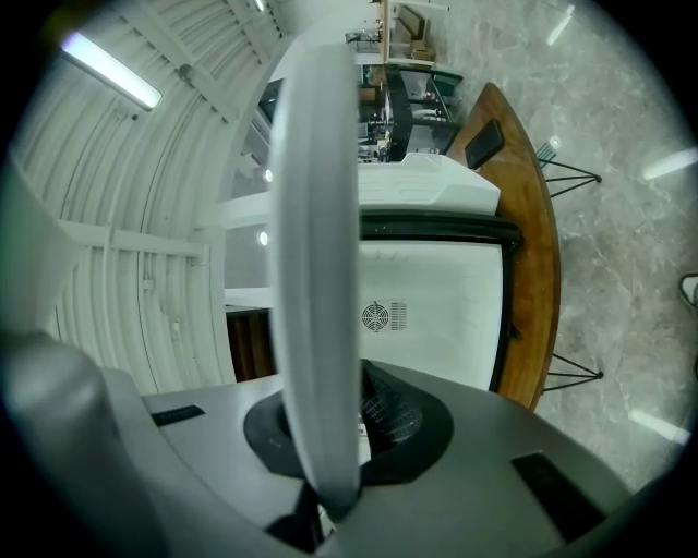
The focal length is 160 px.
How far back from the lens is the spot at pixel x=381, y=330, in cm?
Roughly 49.5 cm.
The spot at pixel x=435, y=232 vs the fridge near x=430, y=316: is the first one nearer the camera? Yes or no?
Yes.
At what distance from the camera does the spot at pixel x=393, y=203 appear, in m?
Roughly 0.263 m.
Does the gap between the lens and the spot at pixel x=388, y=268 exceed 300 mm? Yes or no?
Yes.
